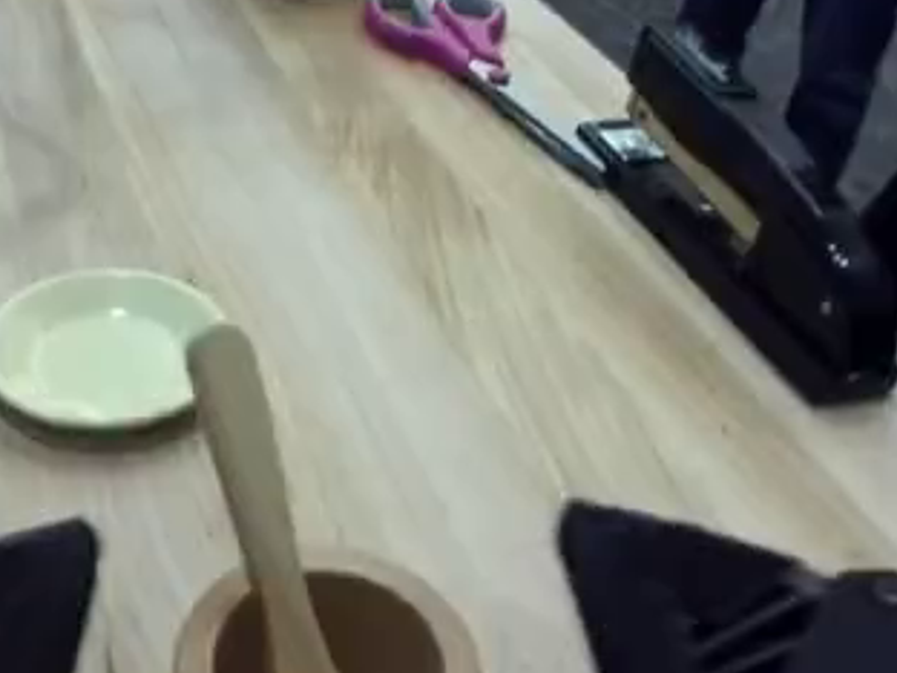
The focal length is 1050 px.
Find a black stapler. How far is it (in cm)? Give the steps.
Position in the image: (714, 179)
Opposite edges: (693, 278), (813, 167)
Span in pixels = sqrt((813 - 693)^2 + (278 - 167)^2) = 163 px
Physical span ≈ 5.7 cm
Distance from the camera = focal length * physical span / span in pixels = 1050 * 5.7 / 163 = 36.7 cm
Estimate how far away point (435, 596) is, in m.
0.21
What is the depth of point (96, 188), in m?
0.42
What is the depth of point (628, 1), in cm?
298.2
